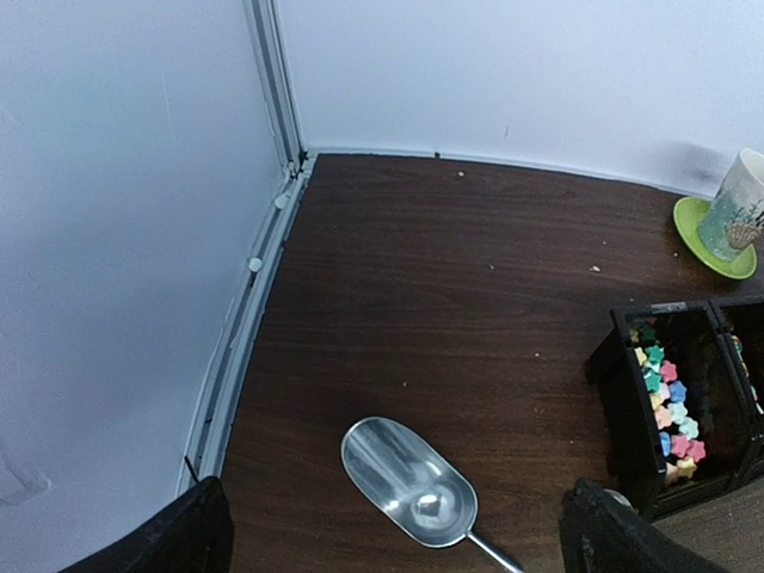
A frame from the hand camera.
remaining stroke from fingertips to the metal scoop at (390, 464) (millimeters): 133
TCP lateral offset to the metal scoop (millimeters): 4 to the left
